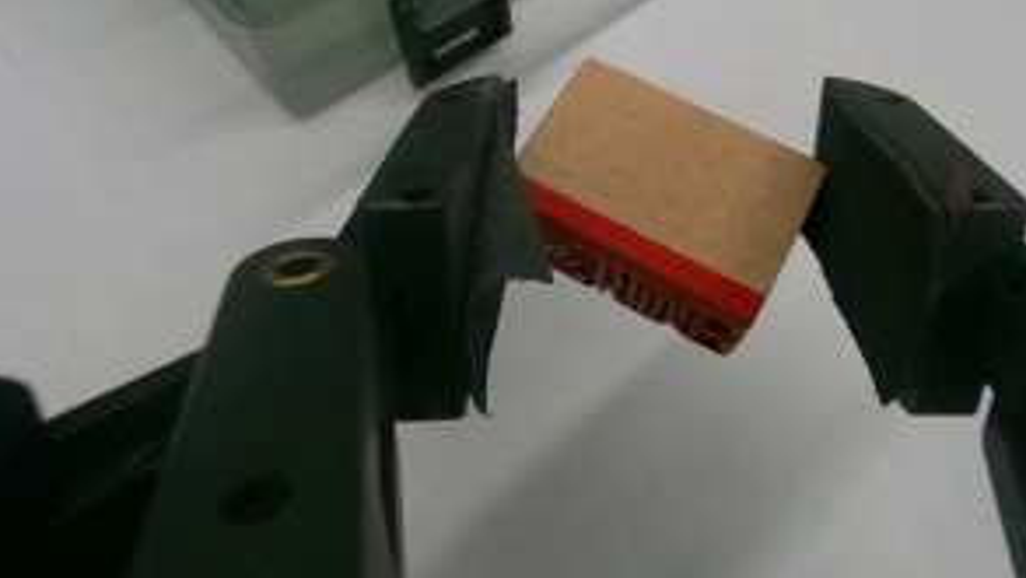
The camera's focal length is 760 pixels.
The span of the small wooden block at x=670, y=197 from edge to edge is 3.7 cm.
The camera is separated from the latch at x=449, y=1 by 15.7 cm.
